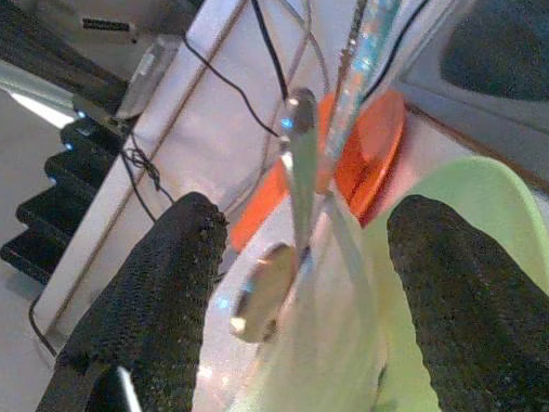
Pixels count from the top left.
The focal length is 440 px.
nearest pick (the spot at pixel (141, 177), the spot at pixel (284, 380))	The spot at pixel (284, 380)
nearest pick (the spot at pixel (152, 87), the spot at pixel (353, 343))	The spot at pixel (353, 343)
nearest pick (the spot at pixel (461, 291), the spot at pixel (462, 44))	The spot at pixel (461, 291)
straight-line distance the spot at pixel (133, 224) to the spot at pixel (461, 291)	62.7 centimetres
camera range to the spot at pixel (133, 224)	65.1 centimetres
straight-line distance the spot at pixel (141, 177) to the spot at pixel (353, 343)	50.1 centimetres
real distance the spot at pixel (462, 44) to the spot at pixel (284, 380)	40.5 centimetres
